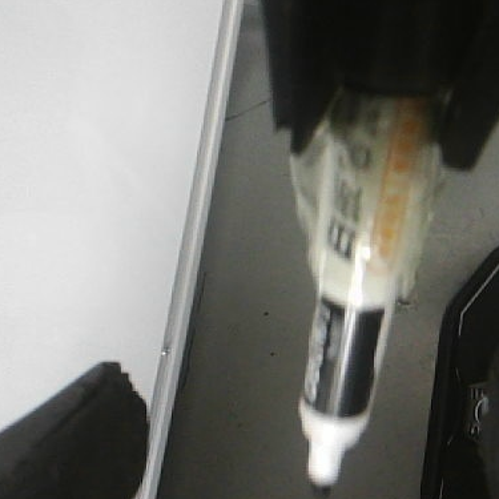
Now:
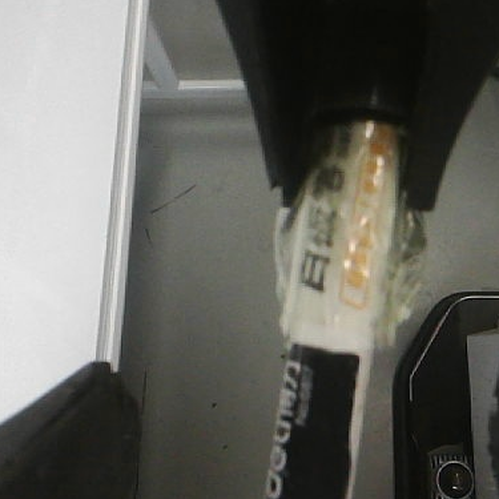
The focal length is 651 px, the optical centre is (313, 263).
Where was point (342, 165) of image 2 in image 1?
moved
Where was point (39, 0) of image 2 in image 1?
out of view
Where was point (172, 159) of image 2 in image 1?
[251, 70]
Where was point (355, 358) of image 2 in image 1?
moved
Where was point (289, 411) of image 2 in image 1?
moved
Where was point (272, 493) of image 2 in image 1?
moved
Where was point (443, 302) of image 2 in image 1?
out of view
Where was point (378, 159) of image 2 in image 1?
moved
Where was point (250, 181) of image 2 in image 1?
hidden
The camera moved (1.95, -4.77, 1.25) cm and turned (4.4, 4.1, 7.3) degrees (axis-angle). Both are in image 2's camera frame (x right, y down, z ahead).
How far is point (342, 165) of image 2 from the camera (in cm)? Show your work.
Same point in image 1: it moved, so can't triangulate
Depth: about 10.9 cm
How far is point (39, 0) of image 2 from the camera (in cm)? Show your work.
Same point in image 1: out of view, so can't triangulate
Depth: about 41.0 cm
